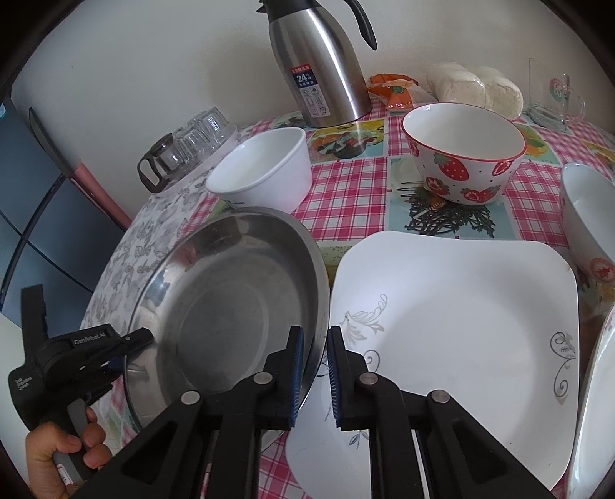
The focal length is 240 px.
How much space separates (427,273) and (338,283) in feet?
0.193

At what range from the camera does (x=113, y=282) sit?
1.185ft

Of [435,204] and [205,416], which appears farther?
[435,204]

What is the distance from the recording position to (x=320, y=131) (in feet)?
1.116

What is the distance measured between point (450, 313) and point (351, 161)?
0.684 ft

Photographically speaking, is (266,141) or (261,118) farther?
(261,118)

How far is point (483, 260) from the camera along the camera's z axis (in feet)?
0.397

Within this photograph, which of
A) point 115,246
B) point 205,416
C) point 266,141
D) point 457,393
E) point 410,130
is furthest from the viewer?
point 115,246

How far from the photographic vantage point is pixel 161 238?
13.53 inches

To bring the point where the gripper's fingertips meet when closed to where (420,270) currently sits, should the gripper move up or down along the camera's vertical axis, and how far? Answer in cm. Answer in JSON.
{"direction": "up", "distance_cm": 3.7}

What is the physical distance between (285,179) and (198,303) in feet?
0.487

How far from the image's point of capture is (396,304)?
0.469ft

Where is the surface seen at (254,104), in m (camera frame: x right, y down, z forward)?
(-0.143, -0.416, 0.472)

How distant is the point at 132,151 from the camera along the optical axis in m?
0.668

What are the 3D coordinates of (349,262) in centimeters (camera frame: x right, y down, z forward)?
(2.4, -0.5, 14.8)

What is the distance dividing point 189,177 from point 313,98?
301 millimetres

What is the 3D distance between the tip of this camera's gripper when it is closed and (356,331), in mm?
27

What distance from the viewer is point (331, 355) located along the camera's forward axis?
98mm

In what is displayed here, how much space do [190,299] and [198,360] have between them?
0.071 m

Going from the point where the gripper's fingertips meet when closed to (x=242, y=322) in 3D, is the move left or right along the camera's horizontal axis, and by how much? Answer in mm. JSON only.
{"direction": "left", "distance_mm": 59}

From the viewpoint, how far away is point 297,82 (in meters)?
0.281

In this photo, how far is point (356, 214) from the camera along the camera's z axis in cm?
21.0

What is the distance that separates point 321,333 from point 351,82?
367mm

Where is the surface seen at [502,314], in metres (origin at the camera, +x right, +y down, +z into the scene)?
(0.121, 0.028, 0.112)

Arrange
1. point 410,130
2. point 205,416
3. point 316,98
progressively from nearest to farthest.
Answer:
point 205,416, point 410,130, point 316,98

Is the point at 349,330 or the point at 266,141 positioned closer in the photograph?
the point at 349,330

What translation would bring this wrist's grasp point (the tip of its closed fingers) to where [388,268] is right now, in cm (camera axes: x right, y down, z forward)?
(4.7, -3.8, 1.6)
